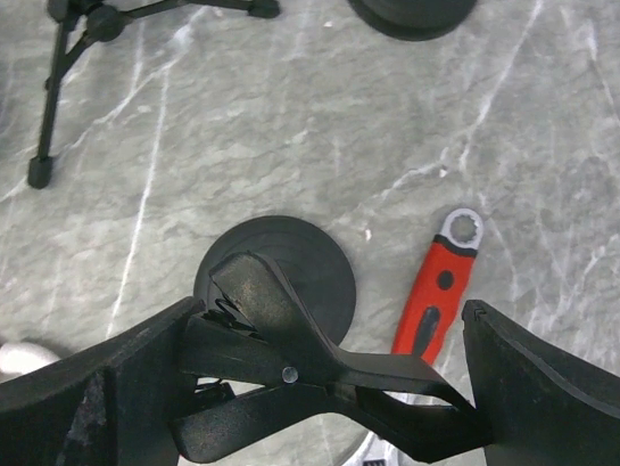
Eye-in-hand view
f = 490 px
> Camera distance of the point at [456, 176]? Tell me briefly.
Close to 36.0 centimeters.
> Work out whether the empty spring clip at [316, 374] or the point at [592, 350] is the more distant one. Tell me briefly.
Probably the point at [592, 350].
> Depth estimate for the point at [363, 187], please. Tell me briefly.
Roughly 35.5 centimeters.
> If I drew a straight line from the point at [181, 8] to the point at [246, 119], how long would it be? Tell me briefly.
About 8.7 centimeters, straight-line.
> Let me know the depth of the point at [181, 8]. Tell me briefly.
Roughly 35.2 centimeters from the viewpoint.
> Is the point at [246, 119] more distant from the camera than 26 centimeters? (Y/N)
Y
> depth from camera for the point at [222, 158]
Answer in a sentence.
Its depth is about 34.9 centimeters.
